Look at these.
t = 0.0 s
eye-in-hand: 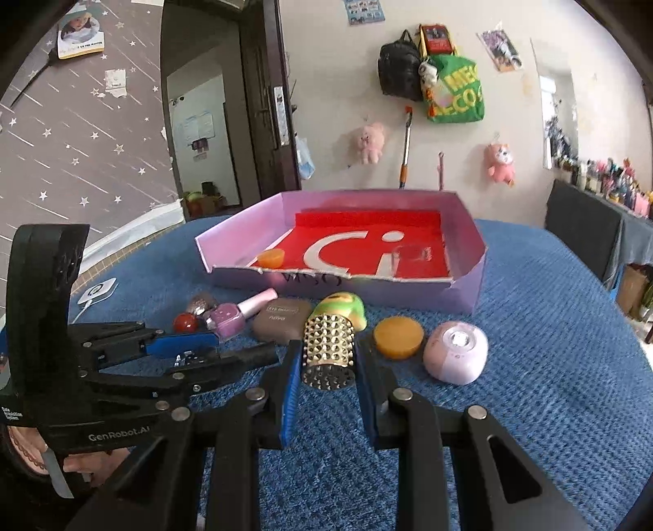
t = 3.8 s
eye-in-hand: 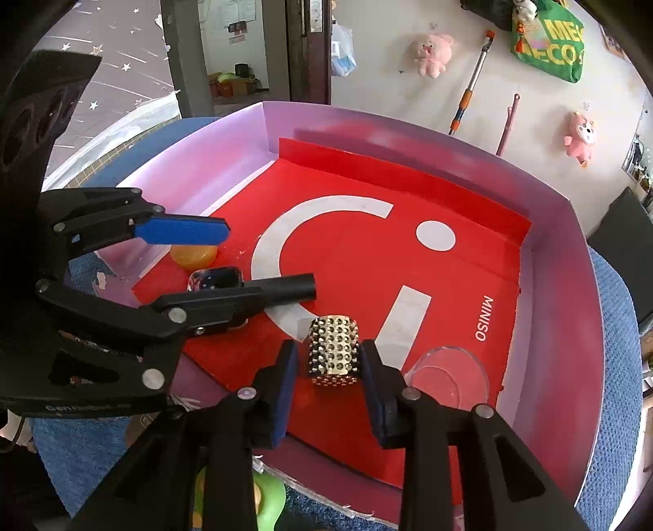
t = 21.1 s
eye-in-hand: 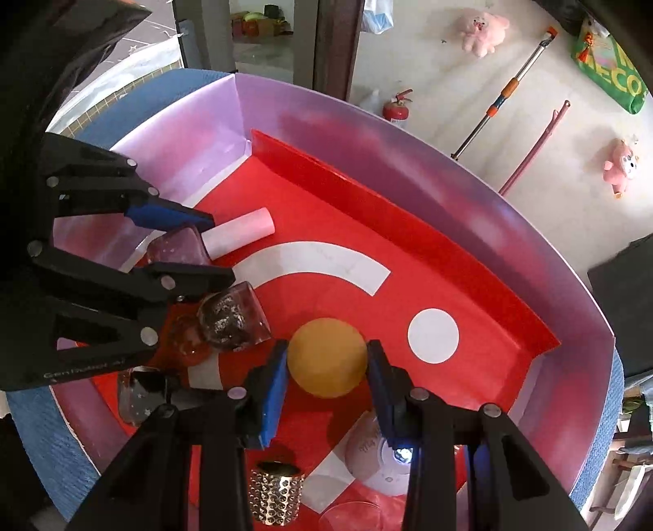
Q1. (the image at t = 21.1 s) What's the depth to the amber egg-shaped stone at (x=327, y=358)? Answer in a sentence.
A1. It's about 0.111 m away.

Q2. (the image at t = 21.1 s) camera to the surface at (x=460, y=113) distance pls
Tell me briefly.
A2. 0.834 m, roughly.

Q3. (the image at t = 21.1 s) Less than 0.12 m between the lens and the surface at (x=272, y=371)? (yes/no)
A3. yes

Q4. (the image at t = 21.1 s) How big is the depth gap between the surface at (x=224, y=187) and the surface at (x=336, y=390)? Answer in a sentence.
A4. My estimate is 0.058 m.

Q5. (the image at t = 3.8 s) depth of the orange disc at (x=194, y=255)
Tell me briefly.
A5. Looks like 0.156 m.

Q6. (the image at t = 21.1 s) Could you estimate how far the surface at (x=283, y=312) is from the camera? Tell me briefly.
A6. Roughly 0.136 m.

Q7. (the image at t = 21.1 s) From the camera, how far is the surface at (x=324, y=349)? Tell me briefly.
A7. Close to 0.113 m.

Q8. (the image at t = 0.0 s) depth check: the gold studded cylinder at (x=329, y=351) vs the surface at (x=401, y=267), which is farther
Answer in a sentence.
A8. The surface at (x=401, y=267) is the more distant one.

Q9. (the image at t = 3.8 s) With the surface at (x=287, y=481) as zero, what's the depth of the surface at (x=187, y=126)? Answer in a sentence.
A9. The surface at (x=187, y=126) is farther by 0.291 m.

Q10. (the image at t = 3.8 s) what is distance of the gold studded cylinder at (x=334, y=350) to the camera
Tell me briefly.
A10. About 0.113 m.

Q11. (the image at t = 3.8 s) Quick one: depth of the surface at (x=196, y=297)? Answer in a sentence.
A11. It's about 0.099 m away.

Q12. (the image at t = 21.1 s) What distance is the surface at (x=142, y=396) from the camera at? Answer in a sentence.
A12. It's roughly 0.091 m from the lens.

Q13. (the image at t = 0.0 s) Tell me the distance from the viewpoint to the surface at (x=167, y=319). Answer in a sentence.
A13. I'd estimate 0.243 m.

